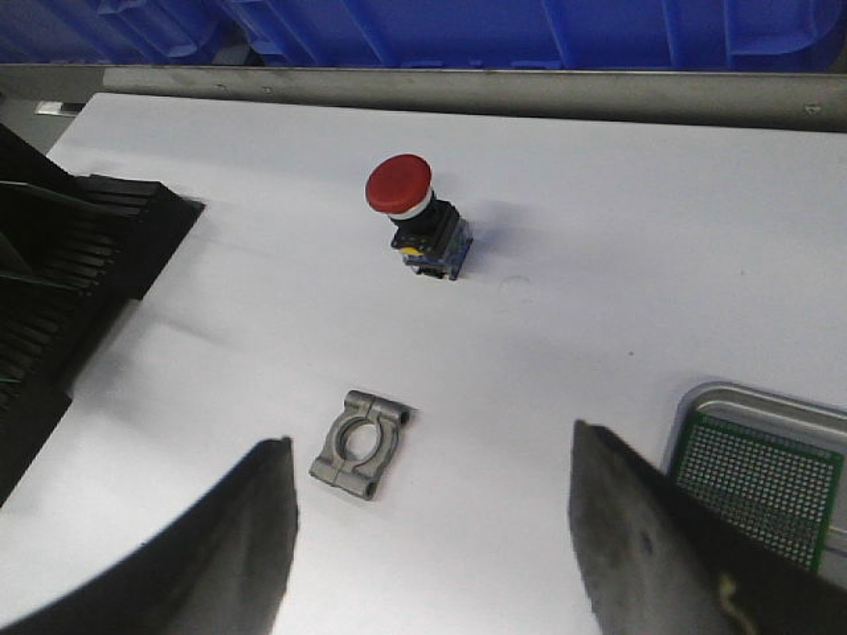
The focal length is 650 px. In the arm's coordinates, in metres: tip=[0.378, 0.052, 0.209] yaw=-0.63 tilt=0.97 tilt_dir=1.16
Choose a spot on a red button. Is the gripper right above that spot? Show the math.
Red button: at (399, 184)
Going straight down, the gripper lands at: (581, 628)
Gap right in the picture ≈ -0.056 m
Gap up in the picture ≈ 0.206 m
Picture right, in the arm's axes = (cos(yaw), sin(yaw)) = (cos(-0.63), sin(-0.63)) = (0.808, -0.589)
Picture up, in the arm's axes = (-sin(yaw), cos(yaw)) = (0.589, 0.808)
Move = gap right × picture right + gap up × picture up = -0.056 × (0.808, -0.589) + 0.206 × (0.589, 0.808) = (0.076, 0.199) m
Goal = tip + move = (0.378, 0.052) + (0.076, 0.199) = (0.454, 0.251) m
Length of the move = √(0.076² + 0.199²) = 0.213 m
Lined up (within 0.02 m)? 0.213 ≥ 0.02, so no
